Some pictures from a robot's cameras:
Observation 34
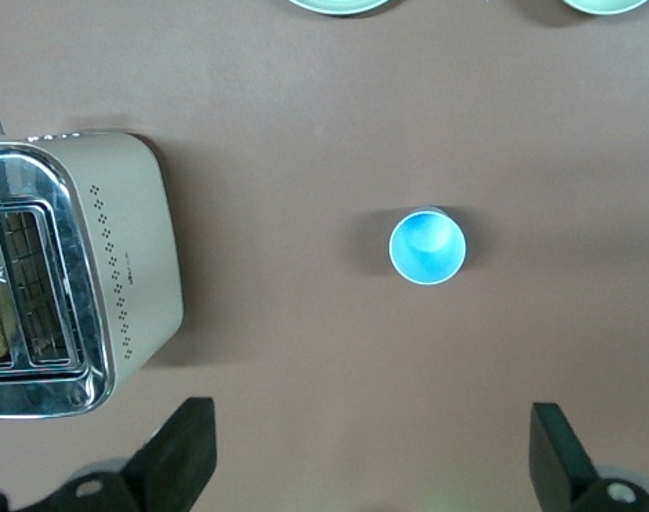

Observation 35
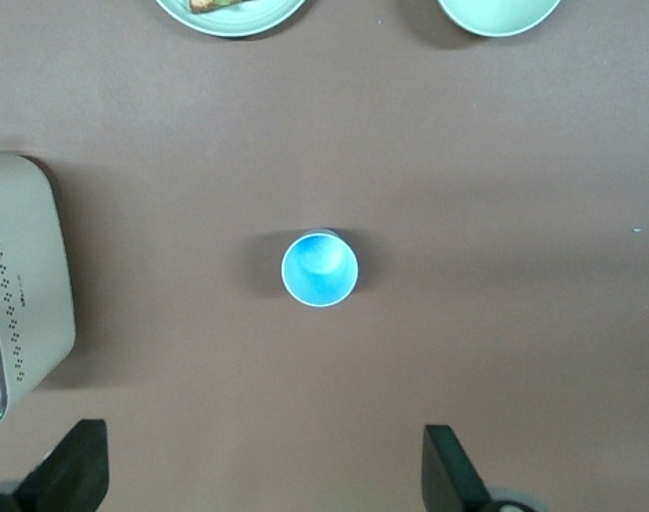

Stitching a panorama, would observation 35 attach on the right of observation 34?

Yes

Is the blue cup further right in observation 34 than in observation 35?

Yes

